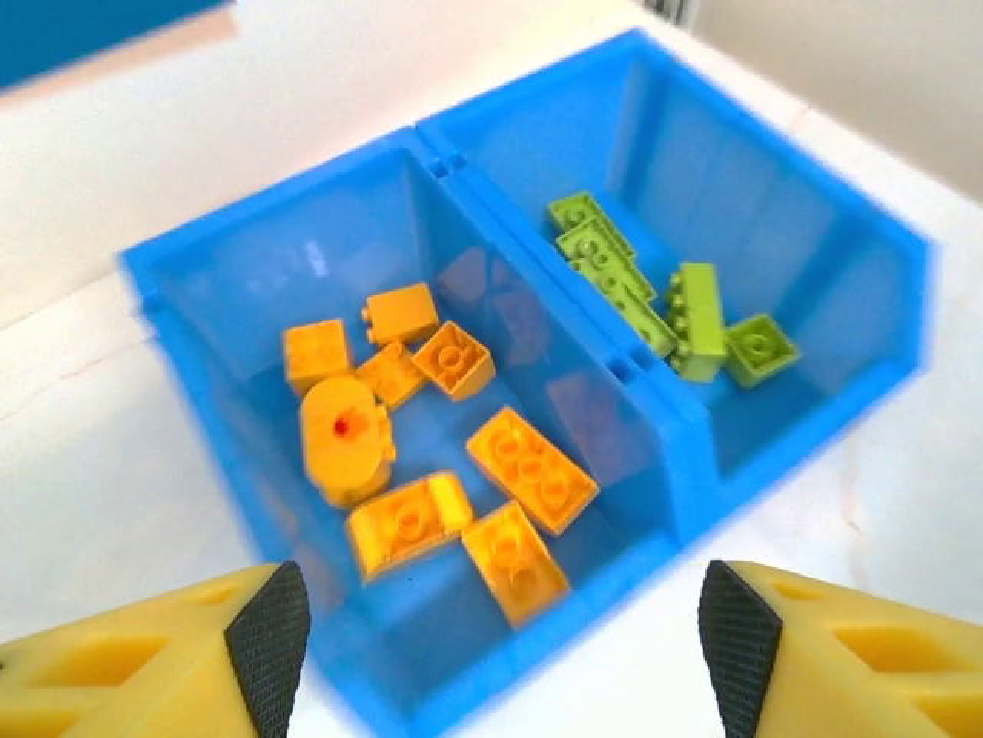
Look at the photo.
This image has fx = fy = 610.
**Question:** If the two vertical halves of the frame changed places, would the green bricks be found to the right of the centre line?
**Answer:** no

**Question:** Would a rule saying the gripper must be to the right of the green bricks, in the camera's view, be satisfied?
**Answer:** no

